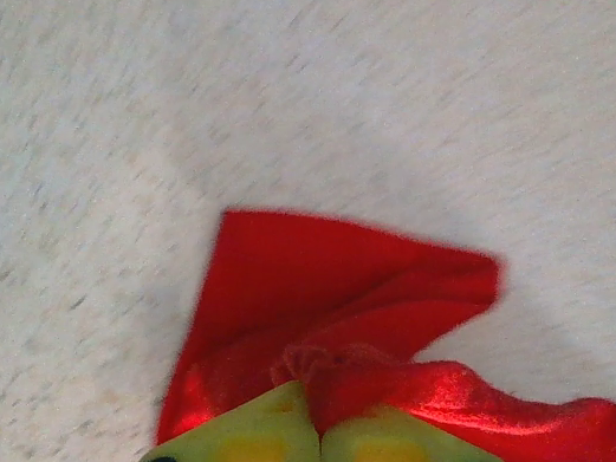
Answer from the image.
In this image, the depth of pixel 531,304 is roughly 292 millimeters.
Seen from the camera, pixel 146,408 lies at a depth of 212 millimeters.
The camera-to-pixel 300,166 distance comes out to 256 millimeters.
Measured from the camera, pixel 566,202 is 315 millimeters away.
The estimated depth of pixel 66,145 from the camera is 219 millimeters.
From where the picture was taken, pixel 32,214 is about 210 millimeters away.
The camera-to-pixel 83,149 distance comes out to 221 millimeters.
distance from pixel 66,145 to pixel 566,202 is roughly 309 millimeters
